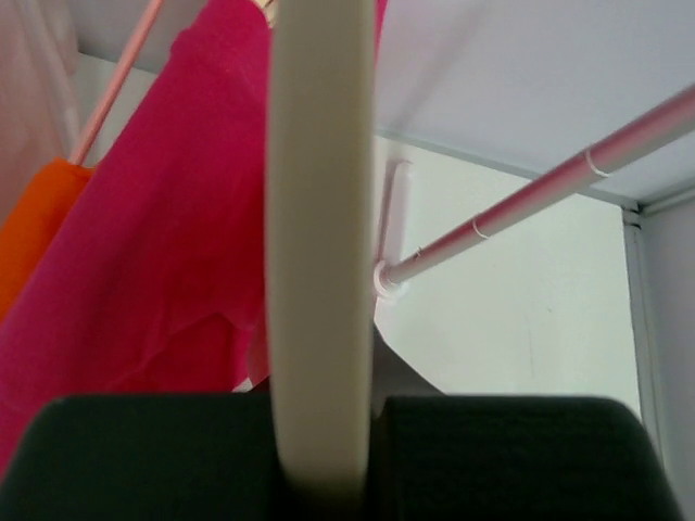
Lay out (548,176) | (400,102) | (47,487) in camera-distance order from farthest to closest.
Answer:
(400,102)
(548,176)
(47,487)

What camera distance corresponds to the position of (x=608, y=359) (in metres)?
0.703

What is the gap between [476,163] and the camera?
716mm

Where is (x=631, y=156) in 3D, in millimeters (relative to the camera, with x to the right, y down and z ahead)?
(157, -60, 236)

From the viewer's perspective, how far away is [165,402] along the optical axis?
0.035 meters

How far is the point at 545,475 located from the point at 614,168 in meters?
0.270

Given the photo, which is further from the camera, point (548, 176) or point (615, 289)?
point (615, 289)

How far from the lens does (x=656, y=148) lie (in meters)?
0.225

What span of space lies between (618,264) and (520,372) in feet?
1.007

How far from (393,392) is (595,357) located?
744 millimetres

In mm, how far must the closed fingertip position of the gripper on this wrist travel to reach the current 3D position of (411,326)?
468

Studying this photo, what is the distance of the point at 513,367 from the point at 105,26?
2.351 feet

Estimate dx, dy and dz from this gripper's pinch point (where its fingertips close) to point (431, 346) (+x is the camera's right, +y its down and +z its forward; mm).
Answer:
(117, 101, 457)

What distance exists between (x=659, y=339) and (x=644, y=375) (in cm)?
8.8

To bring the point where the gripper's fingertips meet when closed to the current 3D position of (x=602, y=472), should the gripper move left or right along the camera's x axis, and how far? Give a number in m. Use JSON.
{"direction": "right", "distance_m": 0.020}

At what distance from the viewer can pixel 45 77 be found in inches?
15.15

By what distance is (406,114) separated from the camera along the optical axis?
0.628m

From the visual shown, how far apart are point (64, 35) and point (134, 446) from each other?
0.549 m

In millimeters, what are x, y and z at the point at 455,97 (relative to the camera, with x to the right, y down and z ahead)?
(144, -231, 585)

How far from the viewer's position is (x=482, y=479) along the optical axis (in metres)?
0.031

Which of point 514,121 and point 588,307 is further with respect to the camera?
point 588,307

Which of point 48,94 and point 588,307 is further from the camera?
point 588,307

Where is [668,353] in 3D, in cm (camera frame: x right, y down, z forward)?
(57.1, 16.1, 75.5)

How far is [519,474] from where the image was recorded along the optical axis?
3.1 centimetres

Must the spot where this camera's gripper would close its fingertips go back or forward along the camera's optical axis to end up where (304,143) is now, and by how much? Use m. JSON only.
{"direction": "back", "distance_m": 0.103}

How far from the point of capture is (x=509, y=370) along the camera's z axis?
2.090 ft

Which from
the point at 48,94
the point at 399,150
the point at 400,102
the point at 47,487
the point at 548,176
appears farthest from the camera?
the point at 399,150
